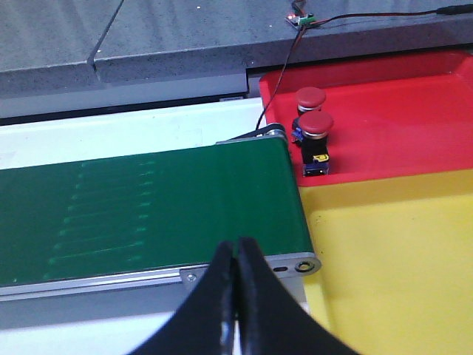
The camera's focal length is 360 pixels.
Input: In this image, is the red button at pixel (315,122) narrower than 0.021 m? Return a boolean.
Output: False
